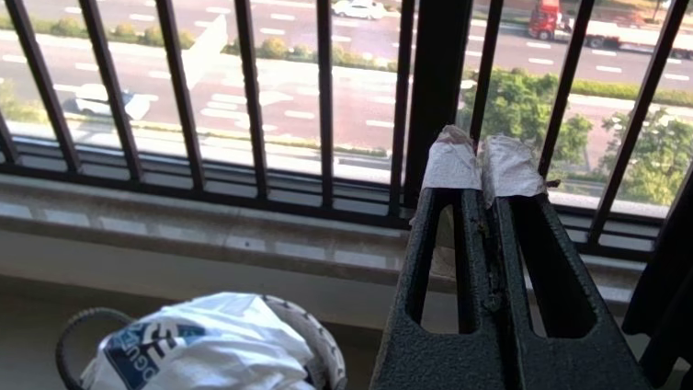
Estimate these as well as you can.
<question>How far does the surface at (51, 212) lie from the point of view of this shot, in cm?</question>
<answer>125.6 centimetres</answer>
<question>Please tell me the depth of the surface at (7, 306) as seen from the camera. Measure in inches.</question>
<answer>56.3 inches</answer>
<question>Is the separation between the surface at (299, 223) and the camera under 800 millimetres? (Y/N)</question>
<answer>N</answer>
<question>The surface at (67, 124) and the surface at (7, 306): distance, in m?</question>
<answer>0.478 metres</answer>
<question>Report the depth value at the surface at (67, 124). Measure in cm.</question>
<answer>122.0 centimetres</answer>
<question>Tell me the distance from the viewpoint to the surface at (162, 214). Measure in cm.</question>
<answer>124.5 centimetres</answer>
